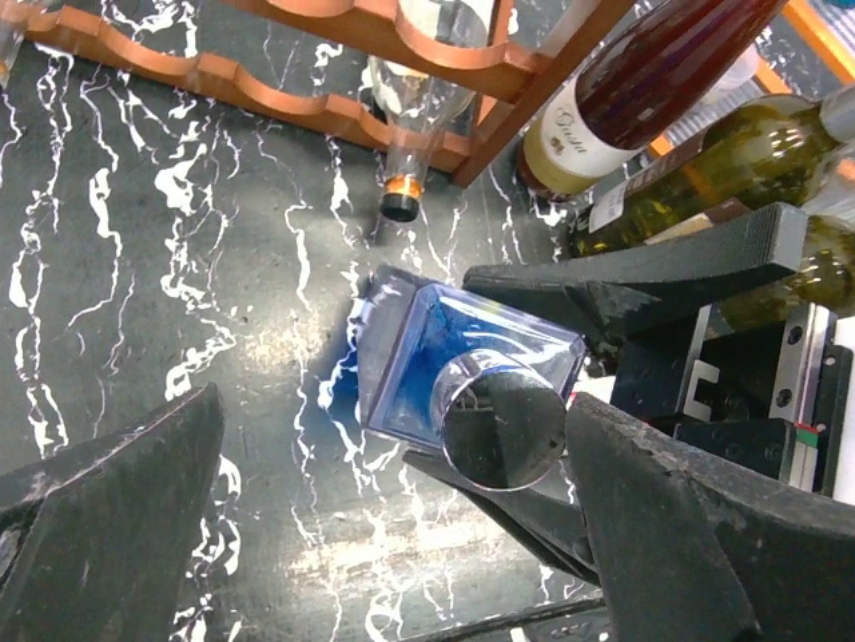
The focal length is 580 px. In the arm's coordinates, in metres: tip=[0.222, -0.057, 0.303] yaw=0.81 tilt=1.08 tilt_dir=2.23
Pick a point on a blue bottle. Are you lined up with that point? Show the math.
Blue bottle: pixel (469, 367)
Spot straight below the gripper: (291, 422)
Gap right in the picture ~ 0.024 m
Gap up in the picture ~ 0.009 m
Picture right, in the arm's axes = (cos(yaw), sin(yaw)) = (cos(0.81), sin(0.81)) = (0.689, 0.724)
Picture up, in the arm's axes = (-sin(yaw), cos(yaw)) = (-0.724, 0.689)
Move = gap right * picture right + gap up * picture up = 0.024 * (0.689, 0.724) + 0.009 * (-0.724, 0.689) = (0.010, 0.024) m
Goal = tip + move = (0.222, -0.057) + (0.010, 0.024) = (0.232, -0.033) m
Distance to move = sqrt(0.010**2 + 0.024**2) = 0.026 m
Lined up (within 0.02 m)? 0.026 >= 0.02, so no
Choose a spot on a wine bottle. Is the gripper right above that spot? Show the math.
Wine bottle: pixel (661, 63)
Spot straight below the gripper: (291, 422)
Gap right in the picture ~ 0.203 m
Gap up in the picture ~ 0.215 m
Picture right, in the arm's axes = (cos(yaw), sin(yaw)) = (cos(0.81), sin(0.81)) = (0.689, 0.724)
Picture up, in the arm's axes = (-sin(yaw), cos(yaw)) = (-0.724, 0.689)
Move = gap right * picture right + gap up * picture up = 0.203 * (0.689, 0.724) + 0.215 * (-0.724, 0.689) = (-0.016, 0.295) m
Goal = tip + move = (0.222, -0.057) + (-0.016, 0.295) = (0.206, 0.238) m
Distance to move = sqrt((-0.016)**2 + 0.295**2) = 0.295 m
Lined up (within 0.02 m)? 0.295 >= 0.02, so no
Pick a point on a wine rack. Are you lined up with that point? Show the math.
Wine rack: pixel (516, 76)
Spot straight below the gripper: (291, 422)
Gap right in the picture ~ 0.118 m
Gap up in the picture ~ 0.209 m
Picture right, in the arm's axes = (cos(yaw), sin(yaw)) = (cos(0.81), sin(0.81)) = (0.689, 0.724)
Picture up, in the arm's axes = (-sin(yaw), cos(yaw)) = (-0.724, 0.689)
Move = gap right * picture right + gap up * picture up = 0.118 * (0.689, 0.724) + 0.209 * (-0.724, 0.689) = (-0.070, 0.229) m
Goal = tip + move = (0.222, -0.057) + (-0.070, 0.229) = (0.152, 0.172) m
Distance to move = sqrt((-0.070)**2 + 0.229**2) = 0.239 m
Lined up (within 0.02 m)? 0.239 >= 0.02, so no
